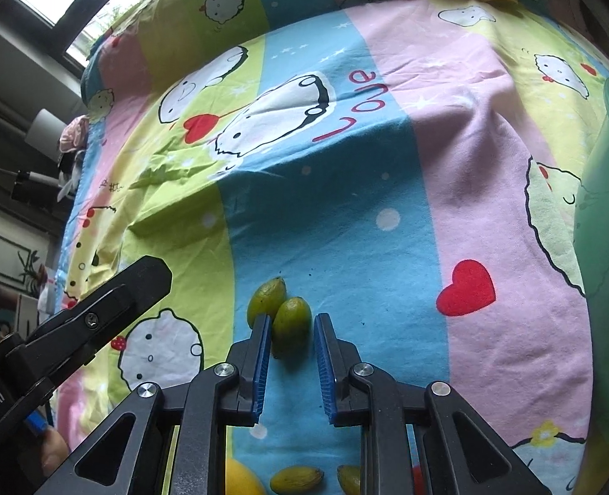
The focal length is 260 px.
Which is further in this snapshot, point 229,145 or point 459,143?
point 229,145

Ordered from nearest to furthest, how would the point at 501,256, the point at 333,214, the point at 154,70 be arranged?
the point at 501,256 → the point at 333,214 → the point at 154,70

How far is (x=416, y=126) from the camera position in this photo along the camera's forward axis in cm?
11.2

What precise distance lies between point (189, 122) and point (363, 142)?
196 mm

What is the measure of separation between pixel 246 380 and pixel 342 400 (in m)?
0.031

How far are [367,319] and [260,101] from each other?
0.617 feet

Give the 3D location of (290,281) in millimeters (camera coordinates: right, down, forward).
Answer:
(-7, 18, 138)

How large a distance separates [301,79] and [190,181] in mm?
124

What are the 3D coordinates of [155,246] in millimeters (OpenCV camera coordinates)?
(-112, -1, 170)

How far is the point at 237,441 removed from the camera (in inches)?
4.47

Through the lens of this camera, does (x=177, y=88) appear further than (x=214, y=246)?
Yes

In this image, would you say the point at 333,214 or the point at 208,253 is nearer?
the point at 333,214

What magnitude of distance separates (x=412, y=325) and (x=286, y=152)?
0.108 m

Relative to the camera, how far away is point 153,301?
0.084 m

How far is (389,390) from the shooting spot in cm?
6.6

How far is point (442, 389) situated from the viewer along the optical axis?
6.3cm

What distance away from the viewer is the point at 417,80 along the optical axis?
0.471ft

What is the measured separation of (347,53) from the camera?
17.6cm

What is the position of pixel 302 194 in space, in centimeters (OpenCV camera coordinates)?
(-0.1, -2.8, 13.6)

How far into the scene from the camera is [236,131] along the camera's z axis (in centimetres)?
17.7

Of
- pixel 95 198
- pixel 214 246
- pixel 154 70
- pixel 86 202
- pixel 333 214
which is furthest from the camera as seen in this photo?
pixel 154 70

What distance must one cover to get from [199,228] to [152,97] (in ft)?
1.205

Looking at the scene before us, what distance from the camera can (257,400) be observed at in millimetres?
67
